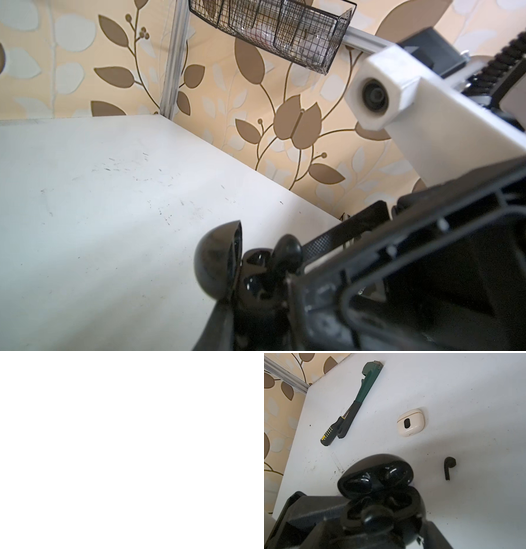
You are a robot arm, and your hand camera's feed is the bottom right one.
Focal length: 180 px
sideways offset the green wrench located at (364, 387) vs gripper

Left by 24 millimeters

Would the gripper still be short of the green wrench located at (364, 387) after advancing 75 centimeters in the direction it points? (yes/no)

No

